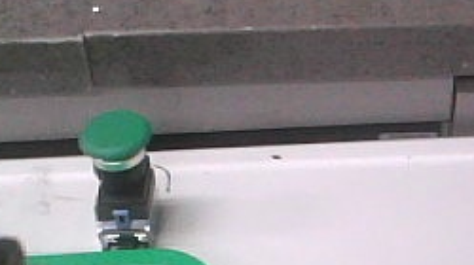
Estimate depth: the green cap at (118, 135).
Approximately 50.7 cm.
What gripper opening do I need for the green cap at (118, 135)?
Approximately 3.8 cm.
